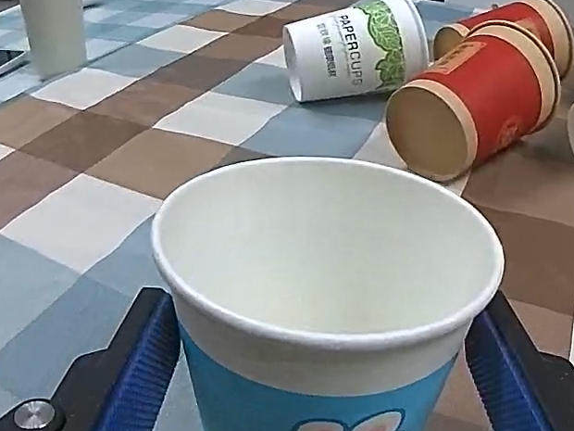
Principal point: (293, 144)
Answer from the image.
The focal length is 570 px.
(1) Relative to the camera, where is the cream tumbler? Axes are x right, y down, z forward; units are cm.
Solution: -37.2, -19.3, 71.1
